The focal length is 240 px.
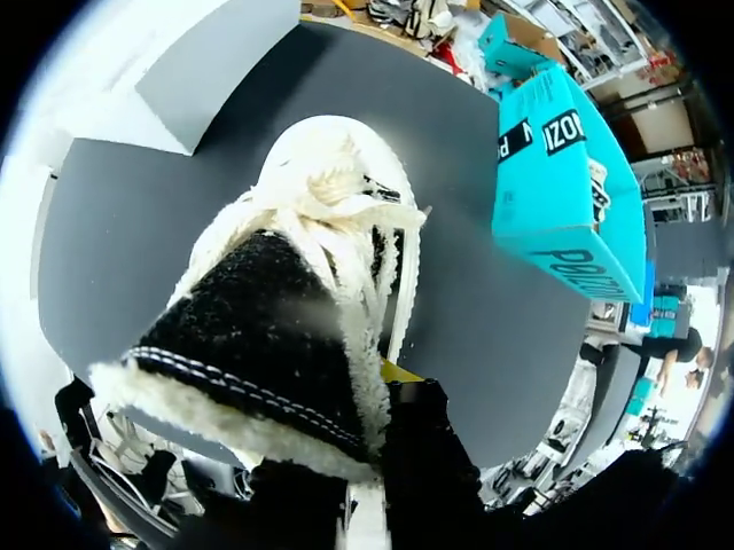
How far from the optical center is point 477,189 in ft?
0.969

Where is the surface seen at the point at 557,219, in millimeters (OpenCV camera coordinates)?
(196, -55, 189)

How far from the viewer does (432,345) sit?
280mm

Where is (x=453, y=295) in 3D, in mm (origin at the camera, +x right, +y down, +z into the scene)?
(105, 28, 286)

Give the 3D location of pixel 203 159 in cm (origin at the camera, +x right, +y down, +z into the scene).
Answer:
(-19.0, -13.0, 20.9)

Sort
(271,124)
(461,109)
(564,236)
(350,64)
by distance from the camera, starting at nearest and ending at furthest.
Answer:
1. (564,236)
2. (271,124)
3. (350,64)
4. (461,109)

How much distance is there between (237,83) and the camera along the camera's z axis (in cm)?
20.9

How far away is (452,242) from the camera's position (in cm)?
28.5

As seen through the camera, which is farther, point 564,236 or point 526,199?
point 526,199

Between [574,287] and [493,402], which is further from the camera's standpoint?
[574,287]

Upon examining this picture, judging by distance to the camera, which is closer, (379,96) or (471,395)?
(379,96)

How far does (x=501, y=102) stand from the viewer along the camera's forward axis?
302 millimetres

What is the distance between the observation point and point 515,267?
314 mm

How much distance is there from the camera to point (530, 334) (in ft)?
1.075

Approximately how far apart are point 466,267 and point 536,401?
34.7cm

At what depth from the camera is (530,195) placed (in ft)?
0.763

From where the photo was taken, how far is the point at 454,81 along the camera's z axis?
291mm

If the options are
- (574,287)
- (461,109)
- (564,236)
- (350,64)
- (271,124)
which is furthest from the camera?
(574,287)

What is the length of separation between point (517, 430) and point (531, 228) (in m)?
0.402

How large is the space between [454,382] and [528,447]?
37.8cm

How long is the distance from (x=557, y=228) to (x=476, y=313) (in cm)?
15.4

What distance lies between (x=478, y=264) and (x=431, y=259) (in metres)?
0.073

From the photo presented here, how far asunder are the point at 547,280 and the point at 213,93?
56.0 centimetres
